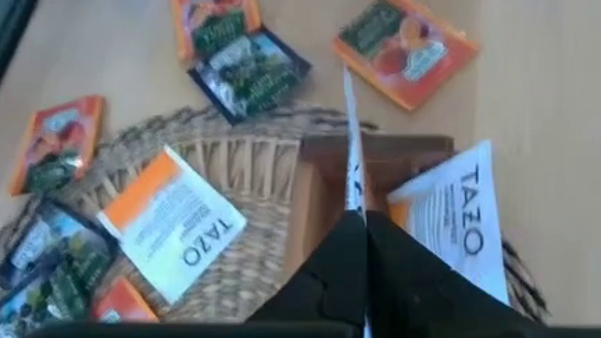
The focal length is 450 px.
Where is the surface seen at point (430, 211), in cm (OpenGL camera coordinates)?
(5.8, -1.9, -19.9)

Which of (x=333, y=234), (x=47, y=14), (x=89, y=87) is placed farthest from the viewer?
(x=47, y=14)

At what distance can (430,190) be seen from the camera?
7.93 inches

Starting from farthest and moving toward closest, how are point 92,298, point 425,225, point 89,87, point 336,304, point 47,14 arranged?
point 47,14
point 89,87
point 92,298
point 425,225
point 336,304

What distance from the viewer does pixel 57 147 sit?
33.5cm

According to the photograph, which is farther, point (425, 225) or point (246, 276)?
point (246, 276)

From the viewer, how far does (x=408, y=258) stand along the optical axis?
3.15 inches

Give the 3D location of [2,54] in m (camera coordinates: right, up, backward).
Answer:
(-0.253, 0.097, -0.394)

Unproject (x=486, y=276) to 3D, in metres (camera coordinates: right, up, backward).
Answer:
(0.067, -0.039, -0.160)

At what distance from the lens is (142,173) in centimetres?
30.5

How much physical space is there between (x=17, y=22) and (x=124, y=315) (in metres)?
0.29

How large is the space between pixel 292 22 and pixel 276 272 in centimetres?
17.7

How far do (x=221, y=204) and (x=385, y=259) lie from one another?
0.684 feet

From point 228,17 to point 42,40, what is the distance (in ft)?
0.57

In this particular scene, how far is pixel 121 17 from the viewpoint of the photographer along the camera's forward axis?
14.80 inches

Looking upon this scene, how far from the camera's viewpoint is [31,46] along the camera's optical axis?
1.287 feet

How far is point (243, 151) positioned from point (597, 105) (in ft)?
0.69

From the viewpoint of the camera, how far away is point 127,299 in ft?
0.89

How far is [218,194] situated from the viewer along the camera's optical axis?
282 millimetres

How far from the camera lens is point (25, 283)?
29.5 cm

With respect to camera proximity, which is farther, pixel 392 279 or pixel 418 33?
pixel 418 33

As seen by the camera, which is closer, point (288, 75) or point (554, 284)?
point (554, 284)

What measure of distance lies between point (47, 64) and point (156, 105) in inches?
4.77
